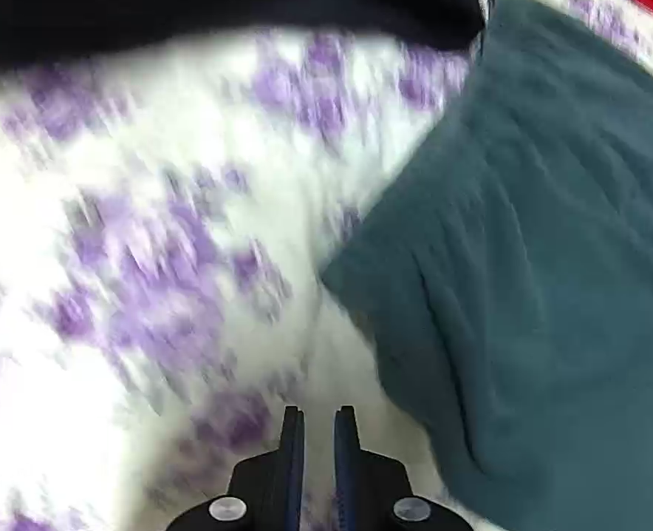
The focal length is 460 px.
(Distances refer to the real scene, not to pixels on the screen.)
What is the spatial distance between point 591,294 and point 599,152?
0.237ft

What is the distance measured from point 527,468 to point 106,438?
0.480 ft

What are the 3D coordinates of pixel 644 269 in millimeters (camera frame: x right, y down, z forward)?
(151, -2, 179)

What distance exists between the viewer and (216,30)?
163 mm

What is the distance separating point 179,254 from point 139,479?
6.9cm

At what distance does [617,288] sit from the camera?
0.173m

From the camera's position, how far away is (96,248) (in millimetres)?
134

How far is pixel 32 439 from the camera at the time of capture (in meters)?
0.115

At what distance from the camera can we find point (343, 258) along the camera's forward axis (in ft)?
0.498

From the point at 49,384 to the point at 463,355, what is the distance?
0.133m

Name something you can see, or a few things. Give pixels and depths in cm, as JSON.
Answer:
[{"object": "green pants", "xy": [601, 298], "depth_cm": 17.0}, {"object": "floral bedspread", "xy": [83, 284], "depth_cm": 13.0}]

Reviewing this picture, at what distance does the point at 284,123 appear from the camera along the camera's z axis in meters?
0.160

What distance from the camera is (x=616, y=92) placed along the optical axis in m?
0.209

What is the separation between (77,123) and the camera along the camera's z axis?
0.500 ft

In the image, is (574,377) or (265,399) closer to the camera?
(265,399)

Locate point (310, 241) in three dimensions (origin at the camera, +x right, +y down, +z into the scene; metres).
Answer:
(-0.005, -0.008, 0.153)

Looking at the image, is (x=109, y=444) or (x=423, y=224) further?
(x=423, y=224)
